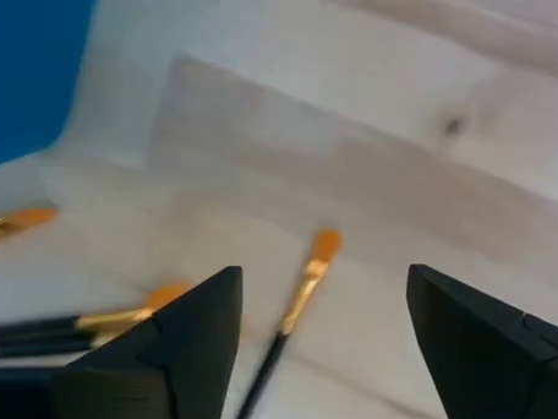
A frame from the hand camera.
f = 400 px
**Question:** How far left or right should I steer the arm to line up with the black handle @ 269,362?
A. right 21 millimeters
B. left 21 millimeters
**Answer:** B.

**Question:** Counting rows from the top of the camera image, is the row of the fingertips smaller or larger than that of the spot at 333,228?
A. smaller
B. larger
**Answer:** B.

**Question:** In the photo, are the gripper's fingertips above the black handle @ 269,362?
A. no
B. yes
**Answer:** B.

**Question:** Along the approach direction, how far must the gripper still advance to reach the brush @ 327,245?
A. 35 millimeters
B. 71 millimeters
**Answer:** A.

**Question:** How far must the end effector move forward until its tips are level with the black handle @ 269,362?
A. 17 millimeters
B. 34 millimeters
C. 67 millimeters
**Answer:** B.

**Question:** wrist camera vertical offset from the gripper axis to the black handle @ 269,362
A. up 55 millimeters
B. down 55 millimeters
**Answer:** B.

